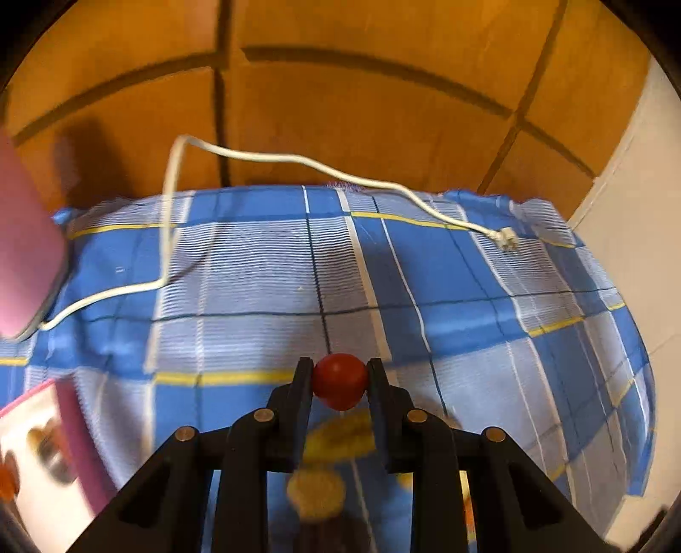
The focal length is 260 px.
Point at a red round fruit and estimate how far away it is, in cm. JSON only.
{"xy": [339, 377], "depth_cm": 11.0}
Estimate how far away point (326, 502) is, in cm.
10.9
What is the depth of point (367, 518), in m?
0.121
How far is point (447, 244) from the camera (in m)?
0.276
